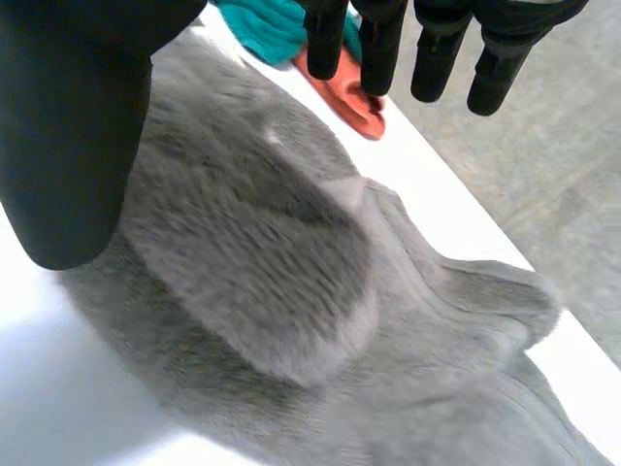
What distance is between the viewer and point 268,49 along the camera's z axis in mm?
409

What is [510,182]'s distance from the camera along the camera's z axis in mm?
647

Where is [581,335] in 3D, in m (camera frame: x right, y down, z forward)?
(0.385, 0.148, 0.531)

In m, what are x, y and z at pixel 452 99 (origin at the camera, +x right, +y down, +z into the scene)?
(0.275, -0.246, 0.719)

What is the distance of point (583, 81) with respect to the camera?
22.90 inches

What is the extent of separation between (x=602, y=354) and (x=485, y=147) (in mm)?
367

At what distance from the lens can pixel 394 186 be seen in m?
0.419

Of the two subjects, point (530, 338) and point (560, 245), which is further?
point (560, 245)

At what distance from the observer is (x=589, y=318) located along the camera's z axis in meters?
0.568

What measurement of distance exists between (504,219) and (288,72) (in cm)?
44.8

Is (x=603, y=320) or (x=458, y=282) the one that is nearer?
(x=458, y=282)

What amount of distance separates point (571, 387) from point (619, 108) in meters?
0.431

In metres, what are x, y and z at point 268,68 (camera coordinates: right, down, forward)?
(-0.042, -0.175, 0.413)

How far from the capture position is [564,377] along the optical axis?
370 millimetres

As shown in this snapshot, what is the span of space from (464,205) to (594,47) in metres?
0.309

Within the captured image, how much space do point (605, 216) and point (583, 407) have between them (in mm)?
334

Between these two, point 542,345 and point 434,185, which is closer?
point 542,345

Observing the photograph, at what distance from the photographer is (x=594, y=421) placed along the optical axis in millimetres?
345

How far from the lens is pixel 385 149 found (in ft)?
1.615

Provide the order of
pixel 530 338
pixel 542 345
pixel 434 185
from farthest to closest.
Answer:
pixel 434 185
pixel 542 345
pixel 530 338

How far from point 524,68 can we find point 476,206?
0.803ft

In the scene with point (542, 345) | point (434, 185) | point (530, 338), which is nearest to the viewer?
point (530, 338)

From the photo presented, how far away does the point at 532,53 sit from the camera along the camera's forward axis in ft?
2.065
